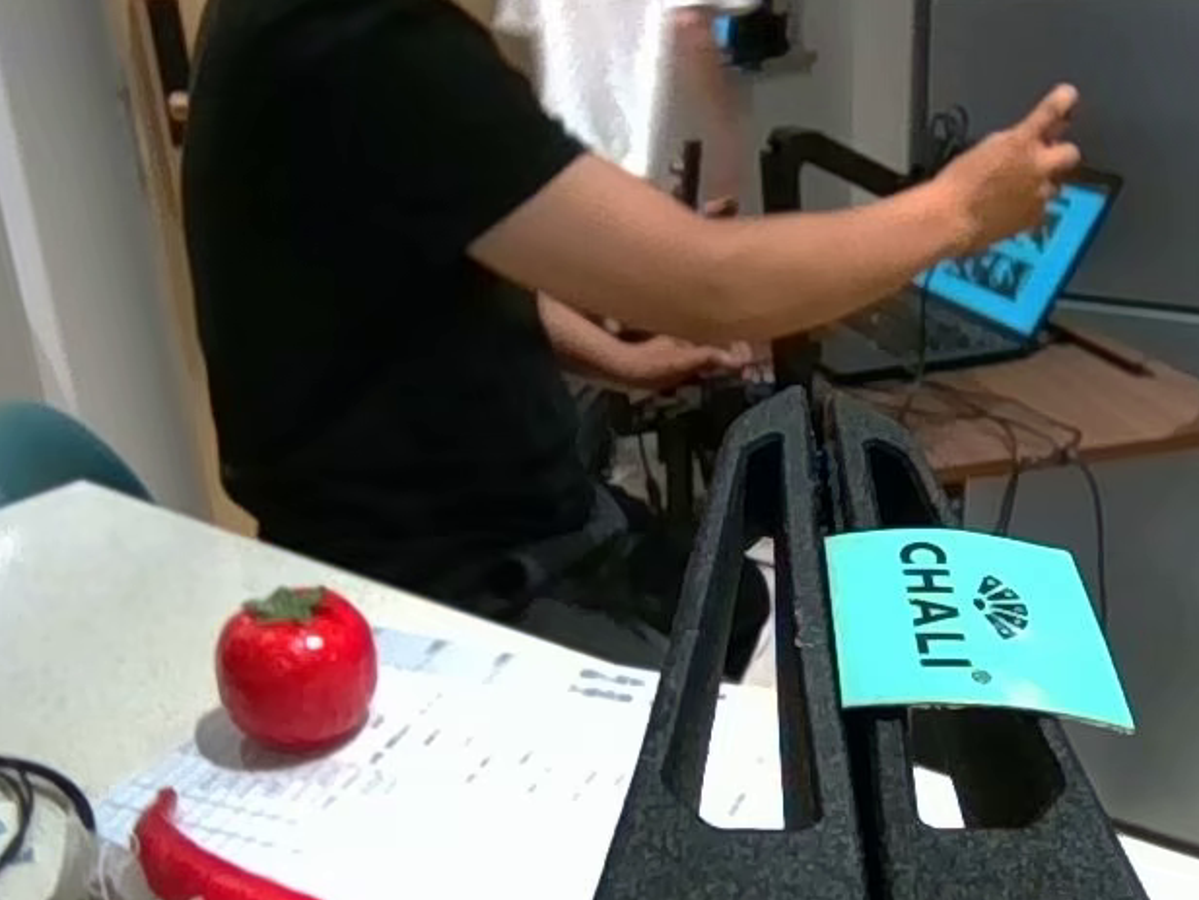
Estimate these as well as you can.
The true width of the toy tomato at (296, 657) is 2.8 inches.
